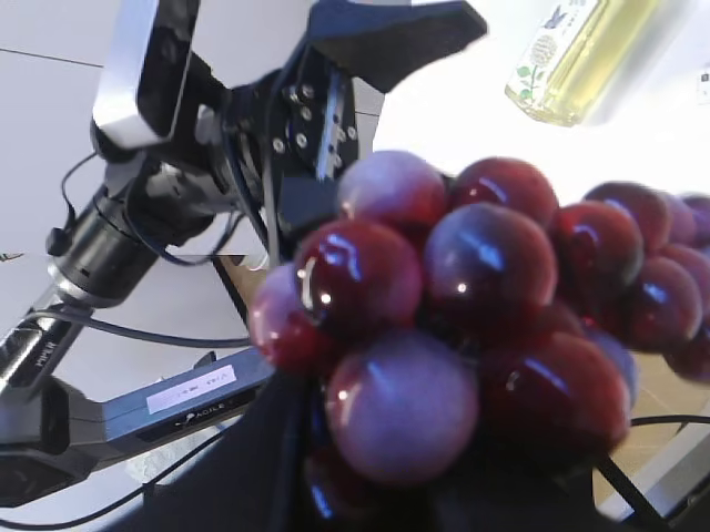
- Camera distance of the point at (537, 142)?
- It's about 0.545 metres away.
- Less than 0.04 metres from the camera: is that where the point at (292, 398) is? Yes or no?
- No.
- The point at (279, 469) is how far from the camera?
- About 0.072 metres from the camera.
